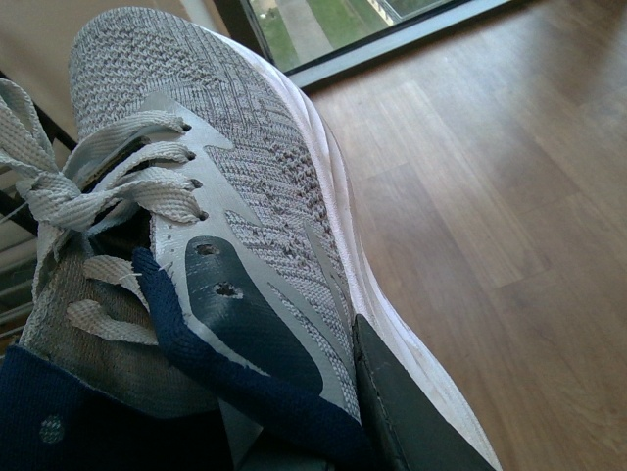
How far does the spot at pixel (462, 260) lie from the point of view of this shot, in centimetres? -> Around 66.8 cm
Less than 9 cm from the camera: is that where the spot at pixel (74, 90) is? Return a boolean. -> False
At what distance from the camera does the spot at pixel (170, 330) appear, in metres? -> Around 0.060 m
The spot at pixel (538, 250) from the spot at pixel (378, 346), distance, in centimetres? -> Around 66.8 cm
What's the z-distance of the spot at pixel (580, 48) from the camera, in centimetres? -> Around 89.1 cm
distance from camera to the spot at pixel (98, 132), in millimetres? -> Around 114 mm
